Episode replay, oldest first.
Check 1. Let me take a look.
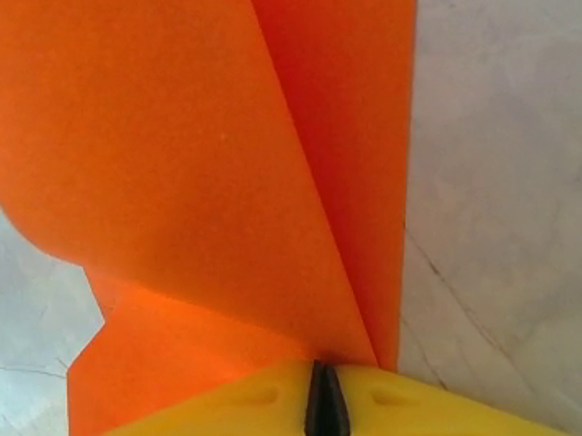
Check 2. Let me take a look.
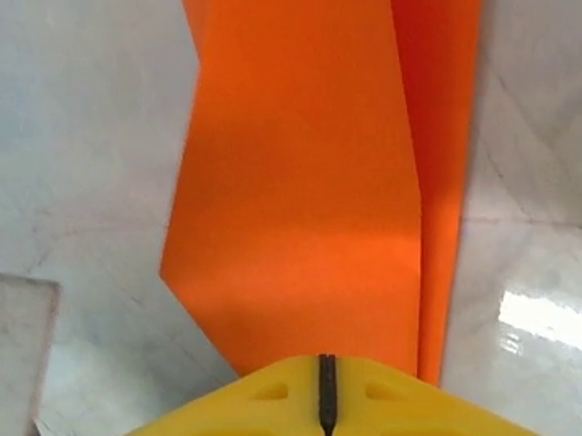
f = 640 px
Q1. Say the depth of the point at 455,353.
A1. Approximately 5.2 inches

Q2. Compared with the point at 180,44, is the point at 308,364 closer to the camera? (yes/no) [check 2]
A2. Yes

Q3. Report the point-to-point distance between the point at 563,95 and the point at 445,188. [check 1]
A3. Approximately 0.7 inches

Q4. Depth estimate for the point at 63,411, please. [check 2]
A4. Approximately 9.6 inches

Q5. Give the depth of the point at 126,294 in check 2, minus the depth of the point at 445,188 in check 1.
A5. 4.9 inches

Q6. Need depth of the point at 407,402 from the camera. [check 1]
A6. Approximately 3.1 inches

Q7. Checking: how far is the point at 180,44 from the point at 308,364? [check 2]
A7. Approximately 3.6 inches

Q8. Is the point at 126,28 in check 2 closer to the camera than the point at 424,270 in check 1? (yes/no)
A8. No

